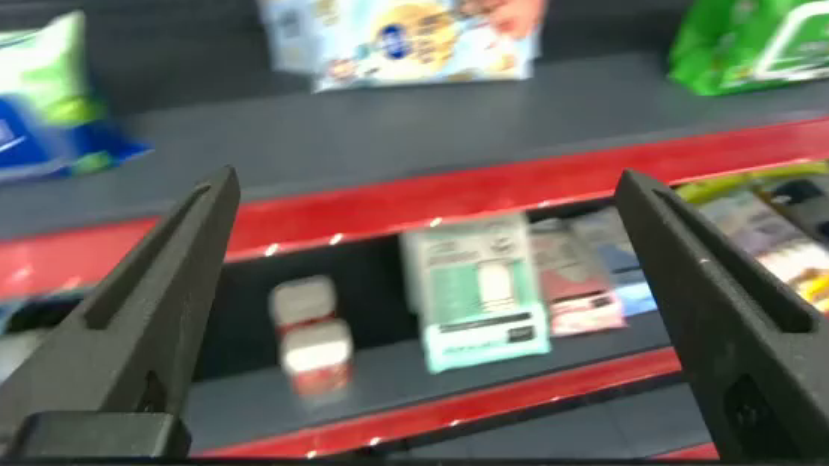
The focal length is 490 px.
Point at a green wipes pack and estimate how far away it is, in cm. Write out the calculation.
Location: (475, 299)
Edges: (412, 304), (536, 281)
Span in the image = sqrt((536 - 412)**2 + (304 - 281)**2) = 126 px
Physical span ~ 18.4 cm
Depth = focal length * physical span / span in the image = 490 * 18.4 / 126 = 71.6 cm
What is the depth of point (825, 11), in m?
0.40
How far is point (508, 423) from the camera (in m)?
1.04
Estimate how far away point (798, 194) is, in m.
0.84
